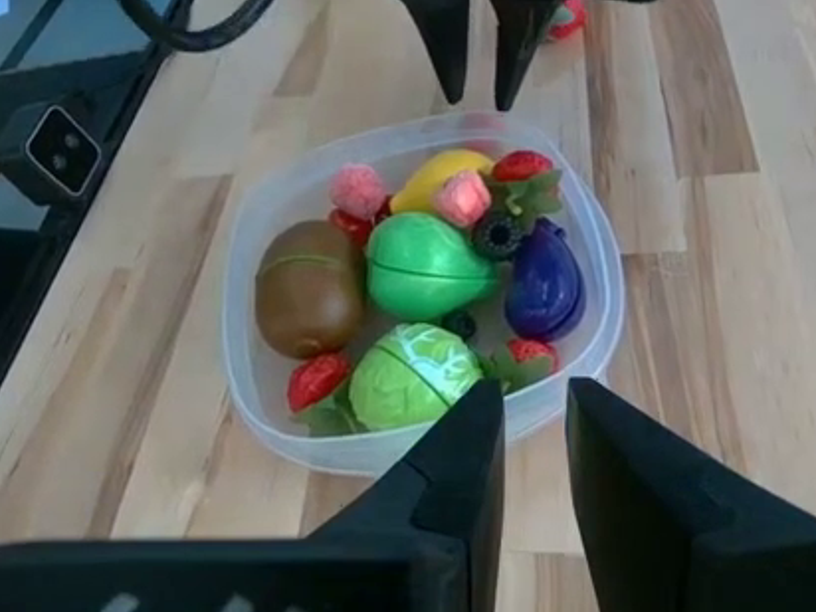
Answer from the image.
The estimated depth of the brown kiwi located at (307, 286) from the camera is 28.5 cm.
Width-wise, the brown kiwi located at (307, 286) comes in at 4.8 cm.
